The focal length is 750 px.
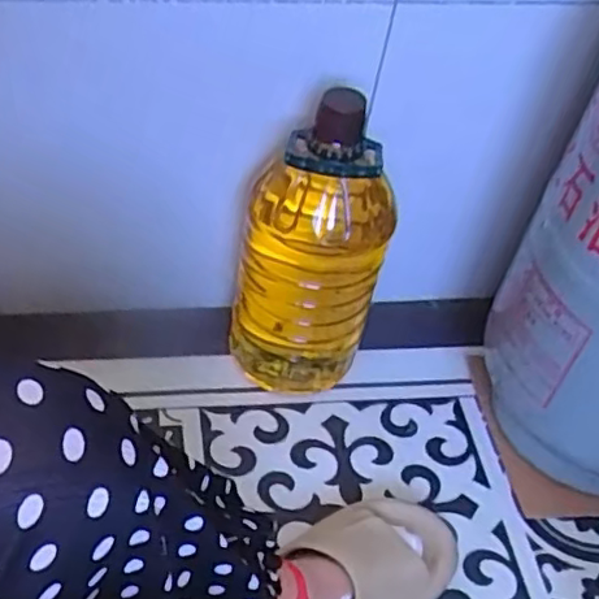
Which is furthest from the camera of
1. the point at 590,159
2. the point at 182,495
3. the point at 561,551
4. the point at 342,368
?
the point at 342,368

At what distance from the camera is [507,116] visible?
2.983 ft

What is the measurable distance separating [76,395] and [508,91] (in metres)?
0.668

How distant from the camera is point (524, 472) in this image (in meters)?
0.890

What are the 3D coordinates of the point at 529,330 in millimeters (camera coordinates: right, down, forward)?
(225, 35, 780)

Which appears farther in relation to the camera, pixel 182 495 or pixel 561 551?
pixel 561 551

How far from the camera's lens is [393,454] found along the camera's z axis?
878 mm

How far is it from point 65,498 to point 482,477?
0.638 m

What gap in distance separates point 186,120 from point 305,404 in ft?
1.179

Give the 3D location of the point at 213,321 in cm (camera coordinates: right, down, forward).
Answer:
(-11.4, 3.1, 98.3)

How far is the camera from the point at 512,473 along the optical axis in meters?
0.884

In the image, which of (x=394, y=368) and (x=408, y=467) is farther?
(x=394, y=368)

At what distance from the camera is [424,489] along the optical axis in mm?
853

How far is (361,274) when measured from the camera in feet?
2.638

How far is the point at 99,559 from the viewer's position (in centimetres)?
36.5

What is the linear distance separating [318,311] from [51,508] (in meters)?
0.522

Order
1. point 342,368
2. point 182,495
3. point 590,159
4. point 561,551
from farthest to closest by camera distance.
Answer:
point 342,368, point 561,551, point 590,159, point 182,495

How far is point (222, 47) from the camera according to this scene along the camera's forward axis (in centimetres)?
78.7

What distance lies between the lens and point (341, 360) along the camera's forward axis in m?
0.914

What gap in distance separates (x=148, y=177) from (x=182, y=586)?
591mm

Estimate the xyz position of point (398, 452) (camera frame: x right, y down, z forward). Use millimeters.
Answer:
(115, 182, 882)

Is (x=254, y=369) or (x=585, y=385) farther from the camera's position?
(x=254, y=369)

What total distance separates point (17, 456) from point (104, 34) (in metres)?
0.526
